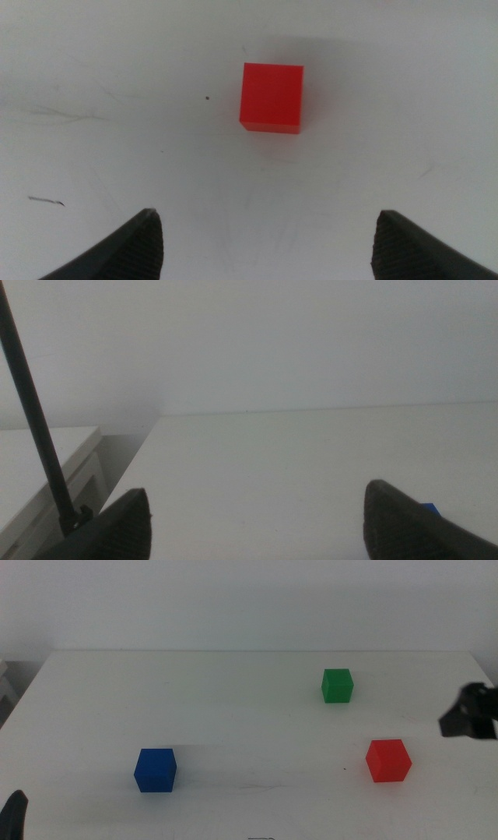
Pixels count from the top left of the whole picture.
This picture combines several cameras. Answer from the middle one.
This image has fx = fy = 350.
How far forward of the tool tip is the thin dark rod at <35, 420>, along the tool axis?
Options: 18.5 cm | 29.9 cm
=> 29.9 cm
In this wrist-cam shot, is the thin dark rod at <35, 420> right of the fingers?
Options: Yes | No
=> No
